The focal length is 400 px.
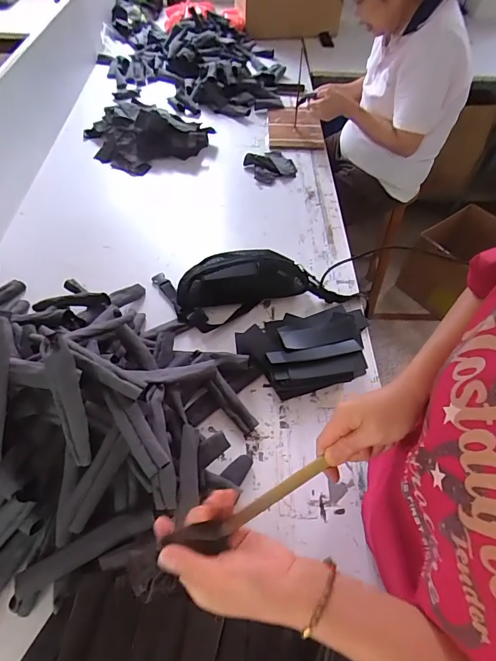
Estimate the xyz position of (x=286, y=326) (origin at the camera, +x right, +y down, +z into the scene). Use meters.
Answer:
(0.081, -0.009, 0.850)

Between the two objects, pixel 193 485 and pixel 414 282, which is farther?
pixel 414 282

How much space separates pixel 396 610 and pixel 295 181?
113.1cm

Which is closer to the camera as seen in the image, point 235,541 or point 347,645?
point 347,645

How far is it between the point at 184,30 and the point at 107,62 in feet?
1.26

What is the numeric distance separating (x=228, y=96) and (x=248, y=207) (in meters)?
0.59

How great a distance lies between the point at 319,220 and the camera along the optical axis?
3.721ft

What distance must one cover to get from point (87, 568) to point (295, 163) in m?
1.20

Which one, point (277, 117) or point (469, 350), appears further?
point (277, 117)

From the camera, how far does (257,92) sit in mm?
1561

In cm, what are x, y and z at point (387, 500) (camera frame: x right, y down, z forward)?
(16.6, 20.3, 48.1)

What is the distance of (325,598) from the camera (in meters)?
0.34

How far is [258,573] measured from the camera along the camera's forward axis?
35.5 cm

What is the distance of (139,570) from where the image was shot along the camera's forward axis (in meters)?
0.38

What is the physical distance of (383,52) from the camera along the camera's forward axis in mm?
1183

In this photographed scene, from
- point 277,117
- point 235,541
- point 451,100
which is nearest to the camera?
point 235,541

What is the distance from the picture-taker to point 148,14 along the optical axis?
5.892ft

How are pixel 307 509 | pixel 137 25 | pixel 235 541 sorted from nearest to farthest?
pixel 235 541
pixel 307 509
pixel 137 25

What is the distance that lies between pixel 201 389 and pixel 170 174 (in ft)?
2.57

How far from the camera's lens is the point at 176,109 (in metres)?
1.44

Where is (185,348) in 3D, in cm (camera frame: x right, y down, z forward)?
(-12.7, 3.6, 81.9)

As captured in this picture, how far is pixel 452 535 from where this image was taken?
30.0cm

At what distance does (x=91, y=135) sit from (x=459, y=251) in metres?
1.63
